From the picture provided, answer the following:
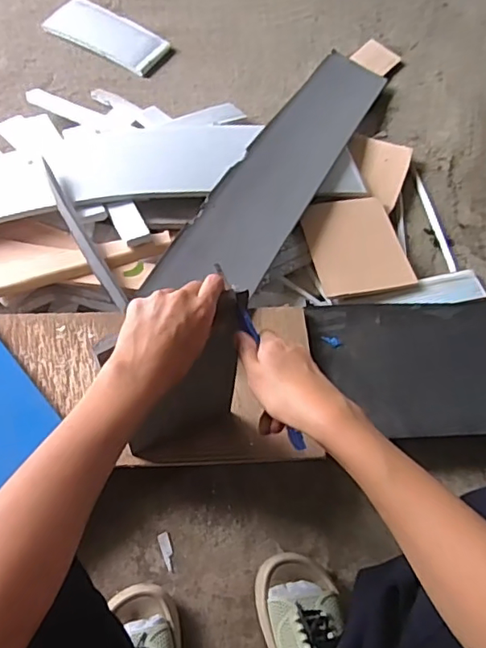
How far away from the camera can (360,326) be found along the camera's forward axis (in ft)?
2.658

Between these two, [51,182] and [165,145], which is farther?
[165,145]

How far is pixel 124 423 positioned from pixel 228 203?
21.57 inches

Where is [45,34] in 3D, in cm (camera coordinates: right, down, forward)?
(-40.7, -58.3, 112.5)

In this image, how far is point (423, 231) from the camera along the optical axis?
0.994 metres

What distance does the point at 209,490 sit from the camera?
72.4 cm

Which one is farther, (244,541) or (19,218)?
(19,218)

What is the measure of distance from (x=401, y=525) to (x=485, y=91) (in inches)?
44.55

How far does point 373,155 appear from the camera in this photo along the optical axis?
3.396 ft

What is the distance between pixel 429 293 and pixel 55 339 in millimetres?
589

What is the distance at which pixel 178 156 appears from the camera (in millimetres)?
890

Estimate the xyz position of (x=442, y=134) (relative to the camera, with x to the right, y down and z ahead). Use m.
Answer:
(0.386, -0.363, 1.115)

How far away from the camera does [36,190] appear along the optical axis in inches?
31.64

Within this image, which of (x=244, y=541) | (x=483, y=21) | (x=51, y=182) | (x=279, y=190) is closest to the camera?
(x=244, y=541)

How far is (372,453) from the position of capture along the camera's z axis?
347 millimetres

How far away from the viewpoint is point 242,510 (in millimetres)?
720

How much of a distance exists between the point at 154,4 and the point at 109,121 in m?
0.429

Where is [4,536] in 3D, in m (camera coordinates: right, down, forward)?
(-0.125, 0.112, 0.263)

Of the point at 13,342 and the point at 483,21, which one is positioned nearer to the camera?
the point at 13,342

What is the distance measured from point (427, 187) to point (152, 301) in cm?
77.8

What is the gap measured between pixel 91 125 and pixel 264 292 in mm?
427

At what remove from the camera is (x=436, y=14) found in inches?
51.29

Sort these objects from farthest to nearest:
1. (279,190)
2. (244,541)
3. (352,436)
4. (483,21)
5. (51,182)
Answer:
(483,21)
(279,190)
(51,182)
(244,541)
(352,436)
